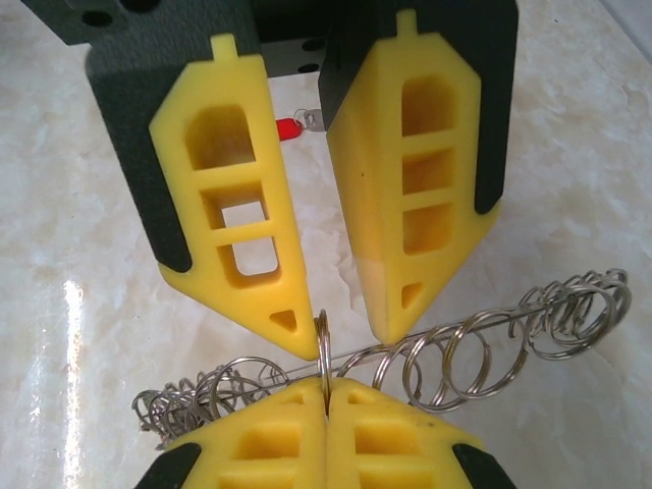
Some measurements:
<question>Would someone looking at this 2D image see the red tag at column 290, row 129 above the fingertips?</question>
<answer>yes</answer>
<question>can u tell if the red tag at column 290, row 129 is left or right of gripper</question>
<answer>left</answer>
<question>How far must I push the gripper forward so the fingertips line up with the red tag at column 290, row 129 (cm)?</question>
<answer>29.1 centimetres</answer>
